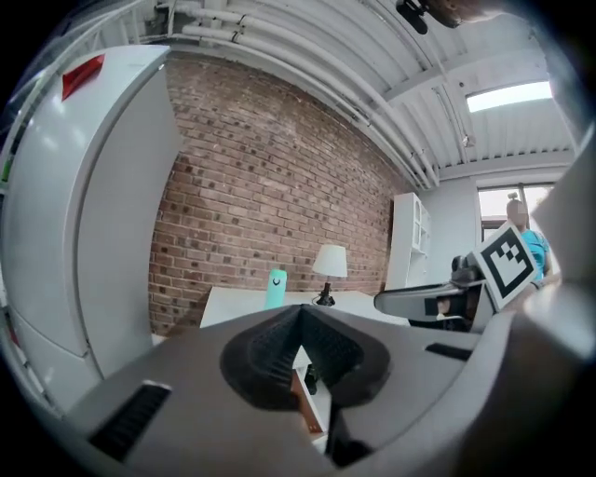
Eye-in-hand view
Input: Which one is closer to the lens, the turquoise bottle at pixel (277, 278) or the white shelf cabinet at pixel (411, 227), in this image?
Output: turquoise bottle
